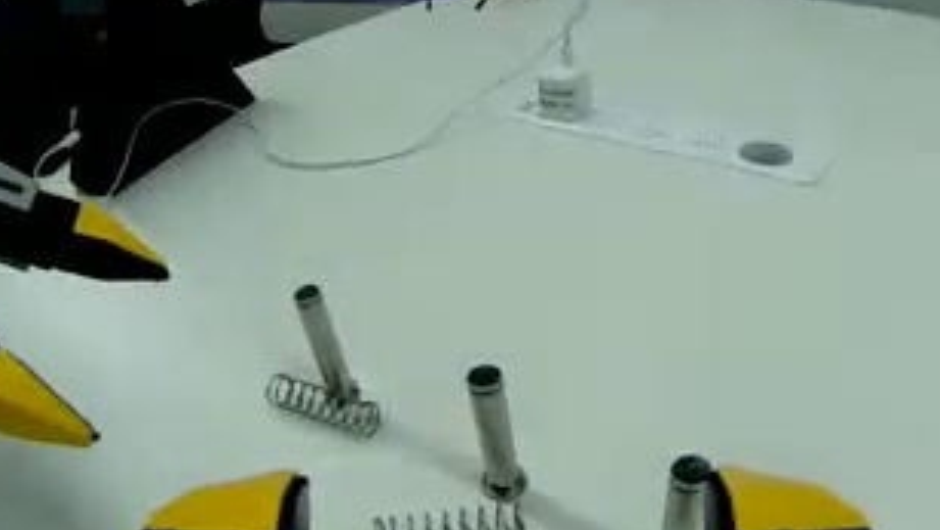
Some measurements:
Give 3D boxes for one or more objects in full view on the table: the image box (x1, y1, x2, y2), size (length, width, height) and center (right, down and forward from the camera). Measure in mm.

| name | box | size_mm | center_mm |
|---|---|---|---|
| silver metal pin | [465, 365, 527, 502] | [14, 10, 57] | [10, 60, 215] |

